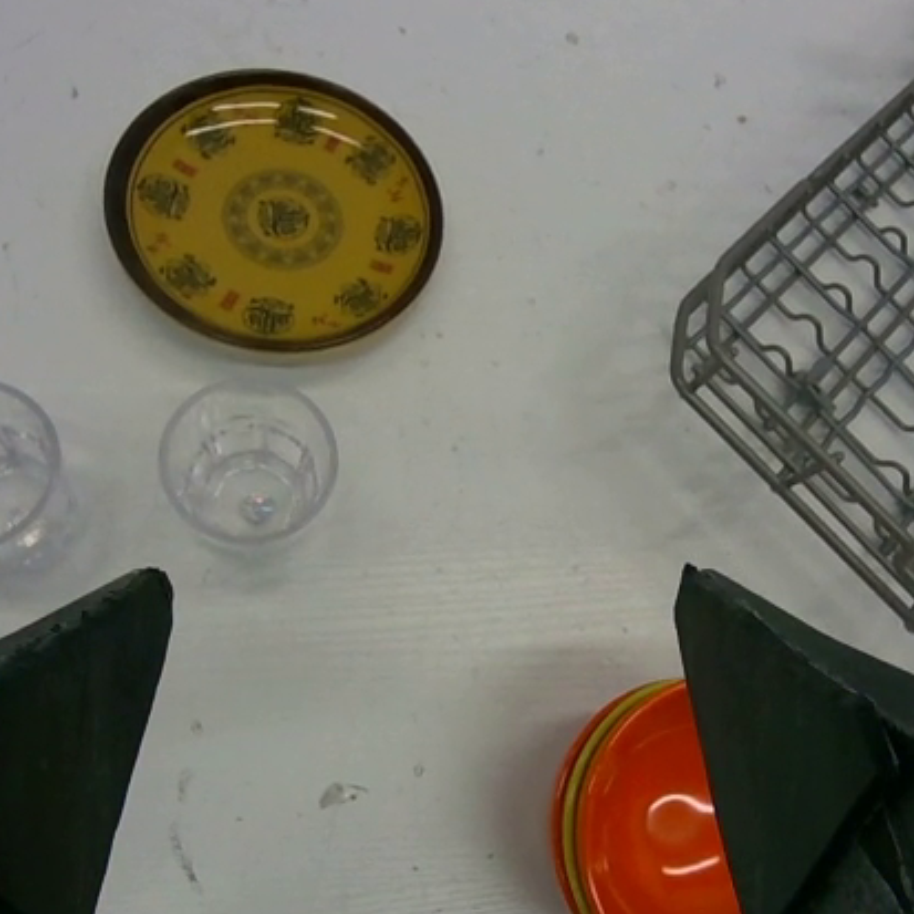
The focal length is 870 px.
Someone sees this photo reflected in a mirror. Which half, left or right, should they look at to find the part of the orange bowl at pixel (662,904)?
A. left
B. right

A. left

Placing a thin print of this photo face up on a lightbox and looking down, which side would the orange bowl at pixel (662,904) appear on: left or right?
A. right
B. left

A. right

